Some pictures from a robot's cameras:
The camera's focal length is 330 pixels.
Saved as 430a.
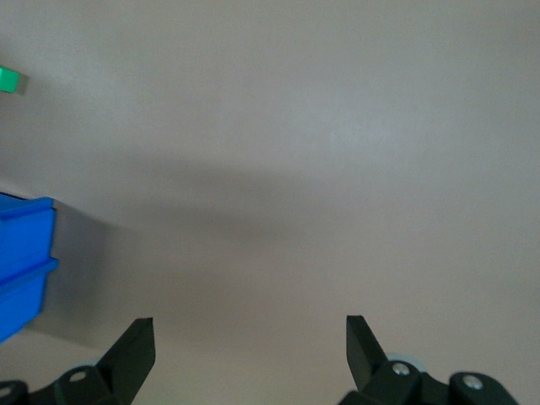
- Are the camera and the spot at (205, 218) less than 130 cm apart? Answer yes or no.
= yes
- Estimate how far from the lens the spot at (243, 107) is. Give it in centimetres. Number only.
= 54.9
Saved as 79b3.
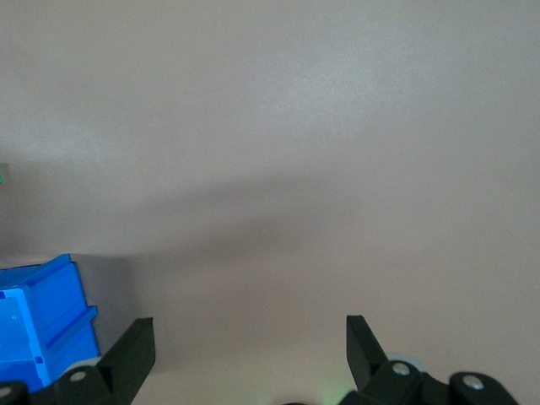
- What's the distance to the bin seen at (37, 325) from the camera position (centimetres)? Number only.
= 51.7
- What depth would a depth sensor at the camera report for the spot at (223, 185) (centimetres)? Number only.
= 59.3
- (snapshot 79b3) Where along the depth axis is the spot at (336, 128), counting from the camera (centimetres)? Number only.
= 55.8
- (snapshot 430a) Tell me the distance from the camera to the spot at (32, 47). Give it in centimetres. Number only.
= 56.0
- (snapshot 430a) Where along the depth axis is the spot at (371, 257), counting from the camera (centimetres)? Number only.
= 57.8
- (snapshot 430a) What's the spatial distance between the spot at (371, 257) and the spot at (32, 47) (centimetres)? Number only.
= 69.5
